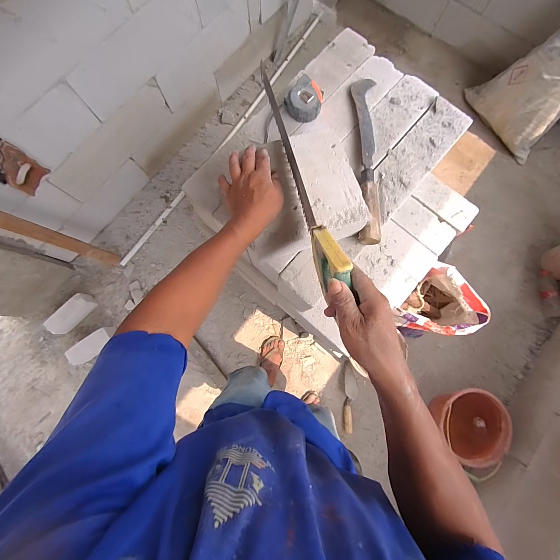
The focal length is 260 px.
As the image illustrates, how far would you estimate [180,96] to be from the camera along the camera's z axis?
4.087 feet

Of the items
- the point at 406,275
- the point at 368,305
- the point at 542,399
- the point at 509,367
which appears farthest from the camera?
the point at 509,367

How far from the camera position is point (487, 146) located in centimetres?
147.2

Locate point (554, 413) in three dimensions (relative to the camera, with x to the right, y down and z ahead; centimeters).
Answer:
(109.9, 53.4, 106.1)

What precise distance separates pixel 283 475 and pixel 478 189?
5.755 feet

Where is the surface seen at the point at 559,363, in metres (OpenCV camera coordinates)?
(1.228, 0.367, 1.162)

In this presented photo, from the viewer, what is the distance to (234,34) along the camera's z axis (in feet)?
4.110

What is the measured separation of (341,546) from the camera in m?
0.215

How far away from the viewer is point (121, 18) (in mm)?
850

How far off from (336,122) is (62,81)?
0.892 meters

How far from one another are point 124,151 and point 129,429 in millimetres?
1345

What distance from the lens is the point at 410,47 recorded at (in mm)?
1572

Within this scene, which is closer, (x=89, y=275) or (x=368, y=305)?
(x=368, y=305)

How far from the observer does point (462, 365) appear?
130.0 centimetres

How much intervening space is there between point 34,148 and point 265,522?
124.5cm

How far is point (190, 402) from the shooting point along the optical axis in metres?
1.262

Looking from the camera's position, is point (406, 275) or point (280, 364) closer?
point (406, 275)

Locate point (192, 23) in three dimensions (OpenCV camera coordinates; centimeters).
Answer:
(-34.9, -101.8, 105.1)

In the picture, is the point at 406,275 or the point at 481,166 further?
the point at 481,166

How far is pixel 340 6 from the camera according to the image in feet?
5.288

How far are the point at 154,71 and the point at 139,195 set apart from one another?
0.584 meters

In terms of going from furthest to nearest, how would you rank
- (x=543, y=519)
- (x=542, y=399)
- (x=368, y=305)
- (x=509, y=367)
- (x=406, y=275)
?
1. (x=509, y=367)
2. (x=542, y=399)
3. (x=543, y=519)
4. (x=406, y=275)
5. (x=368, y=305)

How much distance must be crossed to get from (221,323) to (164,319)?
1.046 m
